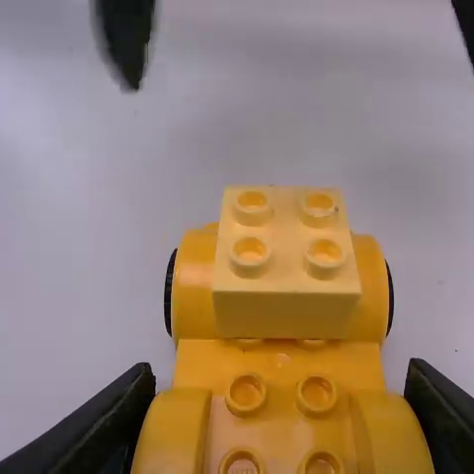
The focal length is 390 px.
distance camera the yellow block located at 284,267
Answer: ~87 mm
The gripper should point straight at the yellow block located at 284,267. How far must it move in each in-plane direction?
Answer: Right: 1 mm, up: 30 mm
